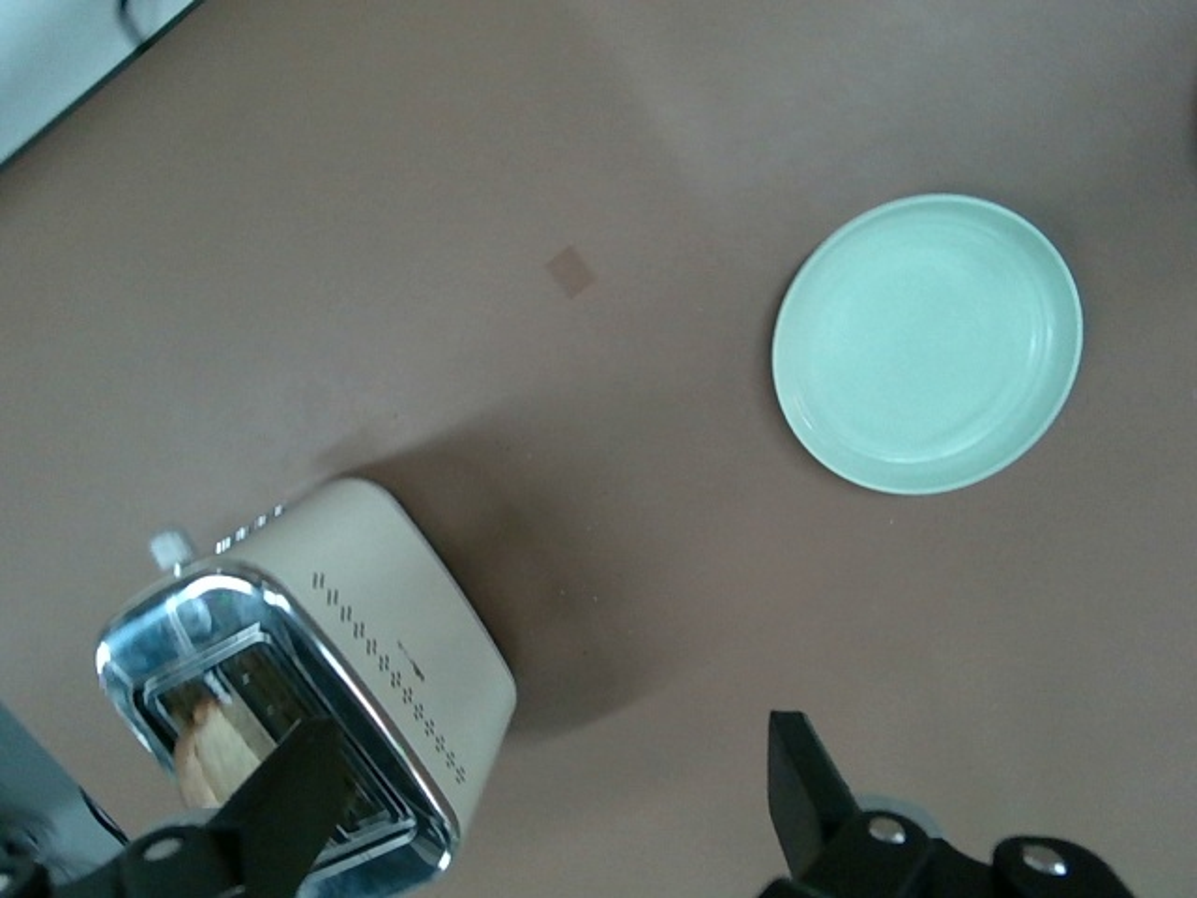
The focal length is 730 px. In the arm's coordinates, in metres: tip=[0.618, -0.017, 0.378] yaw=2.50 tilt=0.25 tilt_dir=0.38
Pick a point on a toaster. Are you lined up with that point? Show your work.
Toaster: pixel (326, 612)
Spot straight below the gripper: (658, 385)
Error right in the image ≈ -0.190 m
Error up in the image ≈ -0.105 m
Image right, in the arm's axes = (cos(yaw), sin(yaw)) = (cos(2.50), sin(2.50)) = (-0.801, 0.598)
Image up, in the arm's axes = (-sin(yaw), cos(yaw)) = (-0.598, -0.801)
Move = error right × image right + error up × image up = -0.190 × (-0.801, 0.598) + (-0.105) × (-0.598, -0.801) = (0.215, -0.030) m
Goal = tip + move = (0.618, -0.017) + (0.215, -0.030) = (0.833, -0.047) m
Length of the move = √(0.215² + (-0.030)²) = 0.217 m
Lined up (within 0.02 m)? 0.217 ≥ 0.02, so no
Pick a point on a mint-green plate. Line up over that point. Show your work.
Mint-green plate: pixel (928, 332)
Spot straight below the gripper: (658, 385)
Error right in the image ≈ 0.186 m
Error up in the image ≈ 0.039 m
Image right, in the arm's axes = (cos(yaw), sin(yaw)) = (cos(2.50), sin(2.50)) = (-0.801, 0.598)
Image up, in the arm's axes = (-sin(yaw), cos(yaw)) = (-0.598, -0.801)
Move = error right × image right + error up × image up = 0.186 × (-0.801, 0.598) + 0.039 × (-0.598, -0.801) = (-0.172, 0.080) m
Goal = tip + move = (0.618, -0.017) + (-0.172, 0.080) = (0.446, 0.063) m
Length of the move = √((-0.172)² + 0.080²) = 0.190 m
Lined up before moving (within 0.02 m)? 0.190 ≥ 0.02, so no
